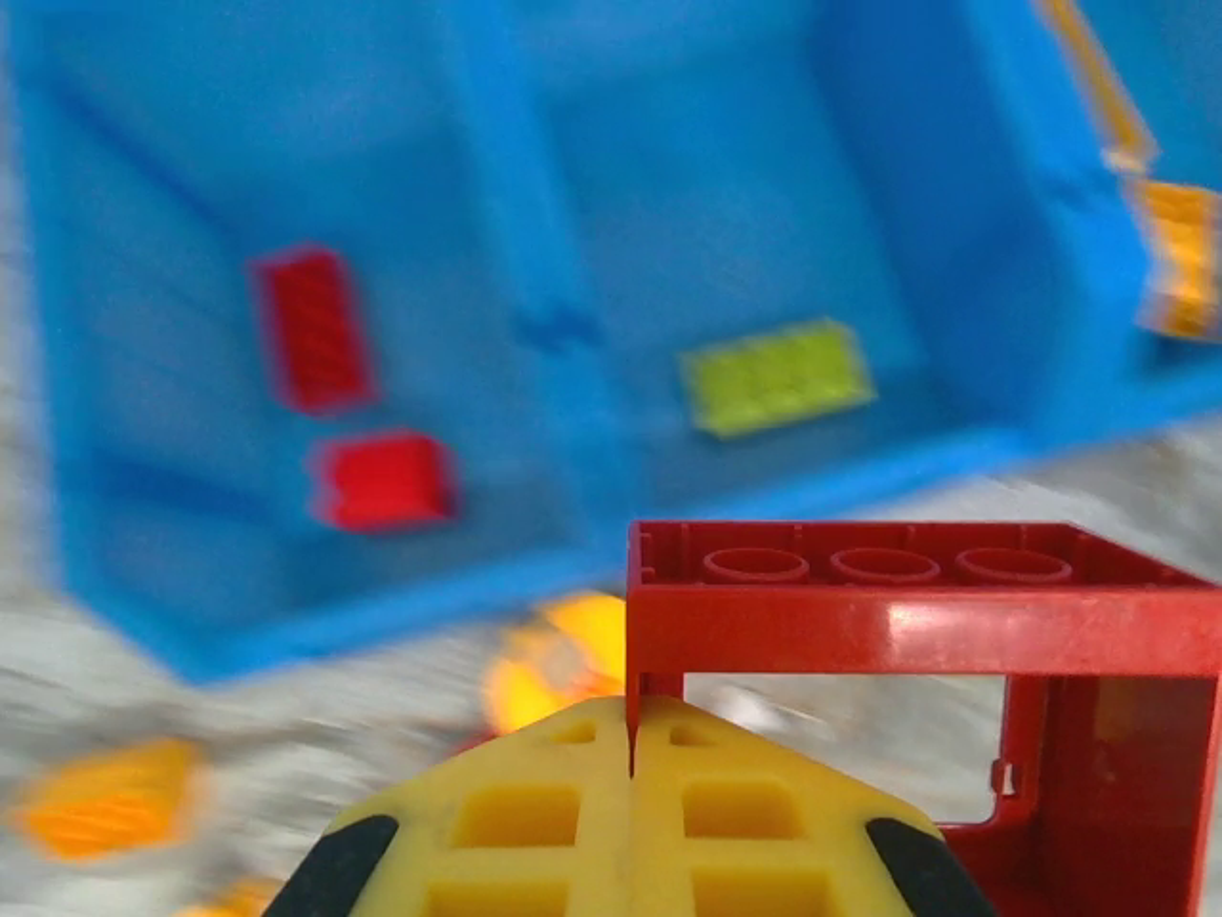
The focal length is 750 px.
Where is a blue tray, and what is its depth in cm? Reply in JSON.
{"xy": [592, 239], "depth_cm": 32.9}
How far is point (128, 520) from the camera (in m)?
0.228
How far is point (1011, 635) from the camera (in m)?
0.075
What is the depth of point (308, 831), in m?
0.289
